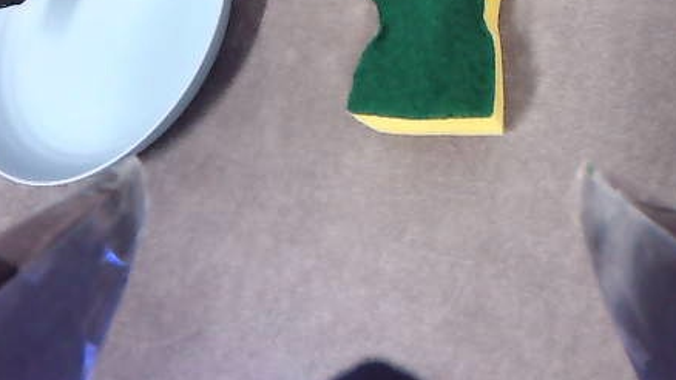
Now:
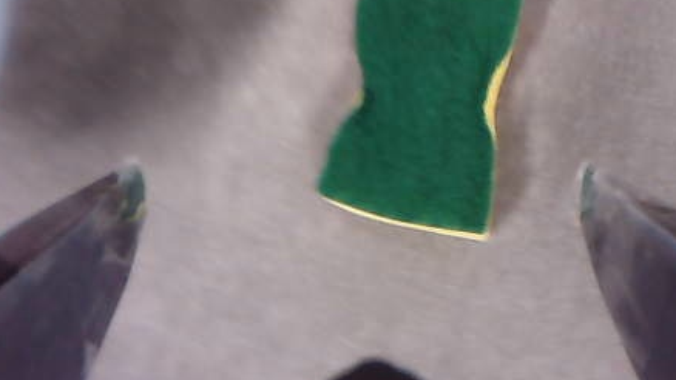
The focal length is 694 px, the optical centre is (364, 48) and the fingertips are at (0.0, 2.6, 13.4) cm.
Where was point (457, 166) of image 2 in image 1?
[461, 62]
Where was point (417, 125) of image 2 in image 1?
[423, 36]
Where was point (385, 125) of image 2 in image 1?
[397, 43]
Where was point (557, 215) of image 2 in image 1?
[567, 103]
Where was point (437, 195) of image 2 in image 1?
[446, 90]
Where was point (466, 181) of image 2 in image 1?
[470, 73]
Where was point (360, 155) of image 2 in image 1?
[379, 71]
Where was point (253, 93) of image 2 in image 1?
[294, 53]
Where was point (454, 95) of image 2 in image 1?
[453, 5]
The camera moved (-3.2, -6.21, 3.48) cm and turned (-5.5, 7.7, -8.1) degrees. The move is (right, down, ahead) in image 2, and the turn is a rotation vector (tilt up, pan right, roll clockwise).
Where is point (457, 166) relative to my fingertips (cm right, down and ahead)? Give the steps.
In image 1: (461, 62)
Lens distortion: small
Without the rotation = (461, 62) rotated by (5.5, -7.7, 8.1) degrees = (369, 2)
Shift in y = 2 - 166 = -164 px
Pixels from centre = 2 - 48 = -46 px
Depth = (focal length * move down - pixels from centre * move ahead) / shift = (694 * (-6.21) - (-46) * 3.48) / (-164) = (-4309.74 - (-160.08)) / (-164) = -4149.66 / (-164) = 25.3 cm
Right of the camera = (x - centre x) * depth / focal length = (457 - 364) * 25.3 / 694 = 3.4 cm
Down from the camera = (y - centre y) * depth / focal length = (166 - 48) * 25.3 / 694 = 4.3 cm
From the fingertips = (right, down, depth) - fingertips = (3.4, 4.3, 25.3) - (0.0, 2.6, 13.4) = (3.4, 1.7, 11.9) cm
Would closing now pinch that exact spot? no
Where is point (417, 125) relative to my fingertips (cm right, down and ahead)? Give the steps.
In image 1: (423, 36)
Lens distortion: small
Without the rotation = (423, 36) rotated by (5.5, -7.7, 8.1) degrees = (336, -29)
Shift in y = -29 - 125 = -154 px
Pixels from centre = -29 - 48 = -77 px
Depth = (focal length * move down - pixels from centre * move ahead) / shift = (694 * (-6.21) - (-77) * 3.48) / (-154) = (-4309.74 - (-267.96)) / (-154) = -4041.78 / (-154) = 26.2 cm
Right of the camera = (x - centre x) * depth / focal length = (417 - 364) * 26.2 / 694 = 2.0 cm
Down from the camera = (y - centre y) * depth / focal length = (125 - 48) * 26.2 / 694 = 2.9 cm
From the fingertips = (right, down, depth) - fingertips = (2.0, 2.9, 26.2) - (0.0, 2.6, 13.4) = (2.0, 0.3, 12.8) cm
Would closing now pinch that exact spot? no
